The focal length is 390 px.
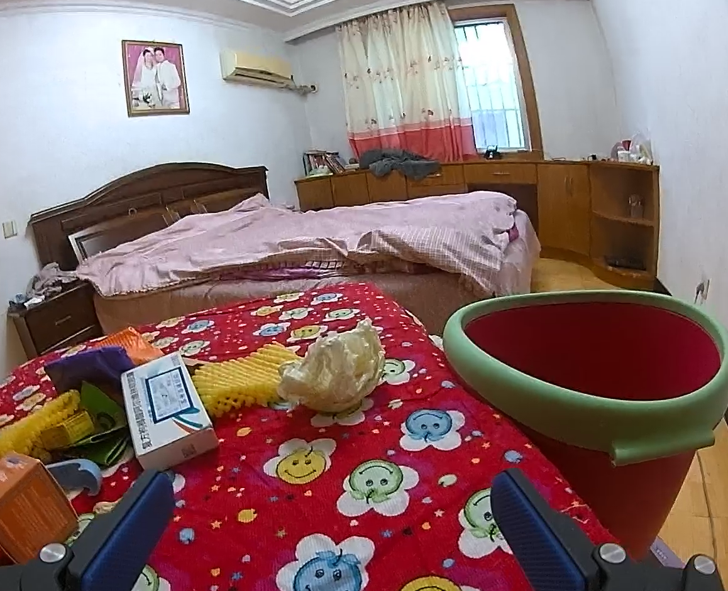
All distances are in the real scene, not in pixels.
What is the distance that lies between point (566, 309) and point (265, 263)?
0.96 metres

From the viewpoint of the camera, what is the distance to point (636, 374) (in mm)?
320

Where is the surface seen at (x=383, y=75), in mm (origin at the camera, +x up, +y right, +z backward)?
(2213, 237, -3391)

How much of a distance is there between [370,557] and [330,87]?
4.33 meters

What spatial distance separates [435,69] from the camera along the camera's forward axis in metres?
3.14

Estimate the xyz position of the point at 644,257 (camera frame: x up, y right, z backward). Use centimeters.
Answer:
(34.7, 190.5, -211.4)

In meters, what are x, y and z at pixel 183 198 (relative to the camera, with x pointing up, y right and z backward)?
(0.755, -1.284, -2.538)

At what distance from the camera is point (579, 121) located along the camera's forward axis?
2.75m

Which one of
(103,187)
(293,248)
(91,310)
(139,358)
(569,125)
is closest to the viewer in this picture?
(139,358)

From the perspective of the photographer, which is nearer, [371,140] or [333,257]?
[333,257]

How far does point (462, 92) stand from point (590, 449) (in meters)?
3.68

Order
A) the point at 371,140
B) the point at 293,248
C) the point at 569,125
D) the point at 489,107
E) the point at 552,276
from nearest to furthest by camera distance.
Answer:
the point at 293,248 < the point at 552,276 < the point at 569,125 < the point at 489,107 < the point at 371,140

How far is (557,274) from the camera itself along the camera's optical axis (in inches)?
97.70

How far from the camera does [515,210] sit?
6.848 feet

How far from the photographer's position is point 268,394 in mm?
247

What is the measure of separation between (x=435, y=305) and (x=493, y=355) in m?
0.54

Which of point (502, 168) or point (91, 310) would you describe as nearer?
point (91, 310)

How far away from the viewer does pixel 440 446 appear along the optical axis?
18.7 centimetres

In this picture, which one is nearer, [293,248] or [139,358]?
[139,358]

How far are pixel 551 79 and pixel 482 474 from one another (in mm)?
3688

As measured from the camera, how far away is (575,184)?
2520 mm

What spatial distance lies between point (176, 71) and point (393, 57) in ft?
6.54

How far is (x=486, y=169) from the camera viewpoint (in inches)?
118.44
